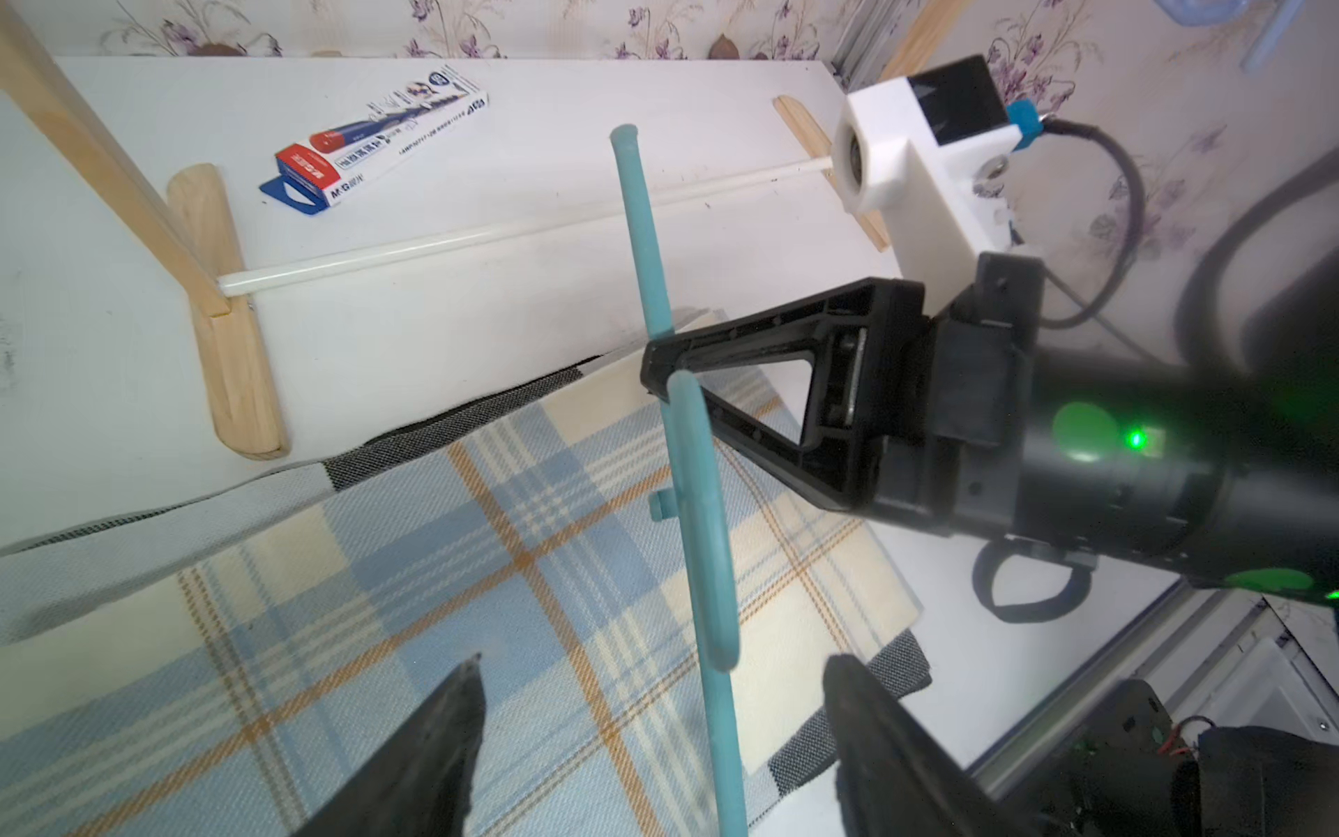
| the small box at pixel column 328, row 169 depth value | 36.3 centimetres. |
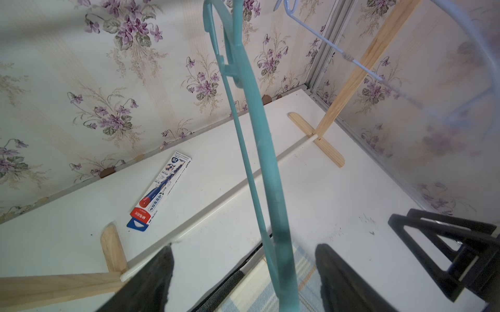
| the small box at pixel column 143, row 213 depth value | 40.5 centimetres. |
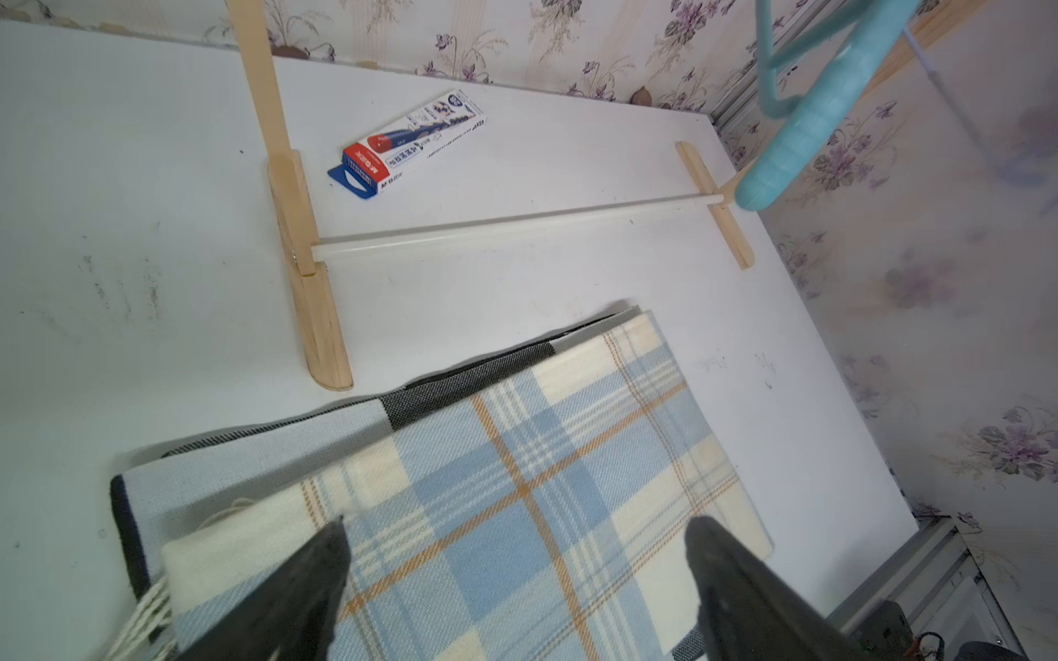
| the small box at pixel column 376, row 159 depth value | 38.0 centimetres. |
